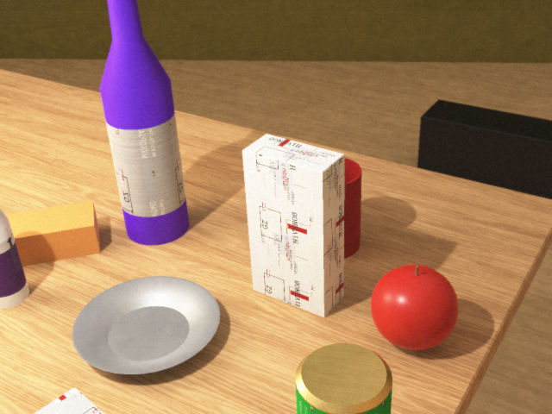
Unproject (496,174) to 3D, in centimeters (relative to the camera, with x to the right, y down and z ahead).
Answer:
(82.4, -12.1, 268.4)

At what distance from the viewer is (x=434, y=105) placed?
2811 mm

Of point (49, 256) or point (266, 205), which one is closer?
point (266, 205)

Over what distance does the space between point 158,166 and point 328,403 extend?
40.3 centimetres

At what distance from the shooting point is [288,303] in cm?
74.0

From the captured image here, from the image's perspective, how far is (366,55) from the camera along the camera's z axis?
12.715 ft

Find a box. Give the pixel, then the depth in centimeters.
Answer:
[296, 222], 67.8 centimeters

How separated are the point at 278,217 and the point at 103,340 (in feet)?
0.680

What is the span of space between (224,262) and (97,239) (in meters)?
0.154

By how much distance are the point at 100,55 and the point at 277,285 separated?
11.917 feet

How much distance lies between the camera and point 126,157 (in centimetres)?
78.3

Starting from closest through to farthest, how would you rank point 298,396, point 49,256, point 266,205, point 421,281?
point 298,396
point 421,281
point 266,205
point 49,256

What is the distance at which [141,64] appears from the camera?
0.742 metres

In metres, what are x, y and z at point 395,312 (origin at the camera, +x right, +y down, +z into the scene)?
(0.106, 0.094, 0.639)

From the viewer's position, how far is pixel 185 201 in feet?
2.784

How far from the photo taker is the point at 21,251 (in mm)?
808

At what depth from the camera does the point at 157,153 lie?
0.783 metres
